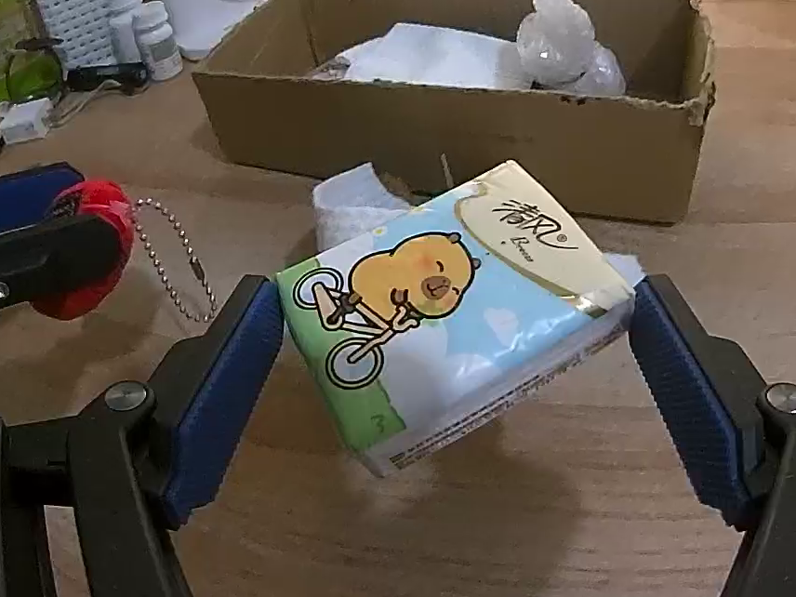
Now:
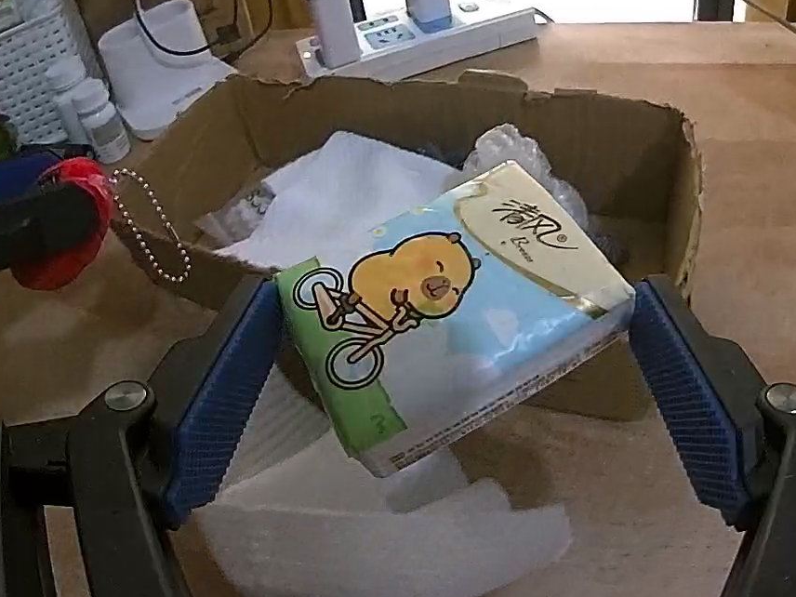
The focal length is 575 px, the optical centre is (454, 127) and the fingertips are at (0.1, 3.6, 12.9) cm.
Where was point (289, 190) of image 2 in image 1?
[363, 59]
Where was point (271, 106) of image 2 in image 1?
[334, 9]
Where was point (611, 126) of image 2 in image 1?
[631, 11]
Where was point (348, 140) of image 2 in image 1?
[409, 27]
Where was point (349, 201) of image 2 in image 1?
[419, 62]
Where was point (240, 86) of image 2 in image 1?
out of view
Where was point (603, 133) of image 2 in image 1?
[624, 18]
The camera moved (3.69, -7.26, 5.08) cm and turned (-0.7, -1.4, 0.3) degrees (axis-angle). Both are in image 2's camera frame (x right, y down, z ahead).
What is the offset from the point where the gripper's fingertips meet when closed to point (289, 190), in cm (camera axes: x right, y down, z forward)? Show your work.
Same point in image 1: (363, 59)
Lens distortion: small
Without the rotation = (363, 59) rotated by (0.7, 1.4, -0.3) degrees = (377, 53)
Parallax in y = 53 - 190 = -137 px
Pixels from centre = 53 - 127 = -74 px
Depth = (focal length * move down - pixels from centre * move ahead) / parallax = (575 * (-7.26) - (-74) * 5.08) / (-137) = (-4174.5 - (-375.92)) / (-137) = -3798.58 / (-137) = 27.7 cm
Right of the camera: about -8.2 cm
Down from the camera: about 3.1 cm
Offset = (right, down, depth) - fingertips = (-8.2, 3.1, 27.7) - (0.1, 3.6, 12.9) = (-8.3, -0.5, 14.8) cm
Between the fingers? no
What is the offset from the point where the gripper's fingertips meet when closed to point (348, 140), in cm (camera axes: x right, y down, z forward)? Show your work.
Same point in image 1: (409, 27)
Lens distortion: small
Without the rotation = (409, 27) rotated by (0.7, 1.4, -0.3) degrees = (422, 20)
Parallax in y = 20 - 140 = -120 px
Pixels from centre = 20 - 127 = -107 px
Depth = (focal length * move down - pixels from centre * move ahead) / parallax = (575 * (-7.26) - (-107) * 5.08) / (-120) = (-4174.5 - (-543.56)) / (-120) = -3630.94 / (-120) = 30.3 cm
Right of the camera = (x - centre x) * depth / focal length = (348 - 454) * 30.3 / 575 = -5.6 cm
Down from the camera = (y - centre y) * depth / focal length = (140 - 127) * 30.3 / 575 = 0.7 cm
Offset = (right, down, depth) - fingertips = (-5.6, 0.7, 30.3) - (0.1, 3.6, 12.9) = (-5.7, -2.9, 17.4) cm
Between the fingers? no
